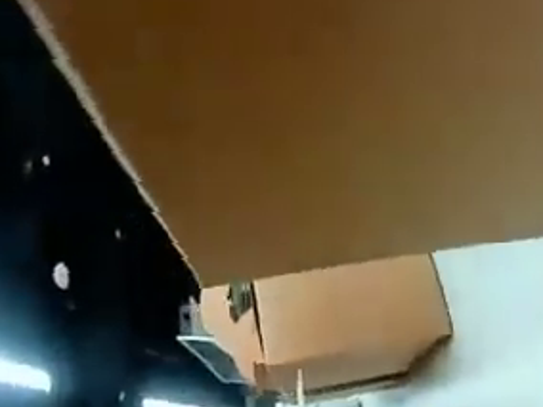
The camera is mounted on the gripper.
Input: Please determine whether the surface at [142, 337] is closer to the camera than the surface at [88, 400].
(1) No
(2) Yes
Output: (1) No
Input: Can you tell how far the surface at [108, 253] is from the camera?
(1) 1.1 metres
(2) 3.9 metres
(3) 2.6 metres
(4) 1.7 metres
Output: (2) 3.9 metres
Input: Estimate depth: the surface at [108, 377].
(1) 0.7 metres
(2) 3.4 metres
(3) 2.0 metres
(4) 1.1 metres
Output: (2) 3.4 metres
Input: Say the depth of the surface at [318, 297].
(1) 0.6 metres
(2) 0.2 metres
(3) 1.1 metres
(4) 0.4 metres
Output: (2) 0.2 metres
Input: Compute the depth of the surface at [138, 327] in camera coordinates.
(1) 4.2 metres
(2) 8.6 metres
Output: (1) 4.2 metres
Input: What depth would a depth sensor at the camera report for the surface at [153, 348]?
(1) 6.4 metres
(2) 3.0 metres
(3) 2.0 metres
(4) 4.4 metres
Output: (4) 4.4 metres
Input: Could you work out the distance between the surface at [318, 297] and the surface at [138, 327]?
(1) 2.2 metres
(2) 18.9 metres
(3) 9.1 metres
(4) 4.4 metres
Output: (4) 4.4 metres
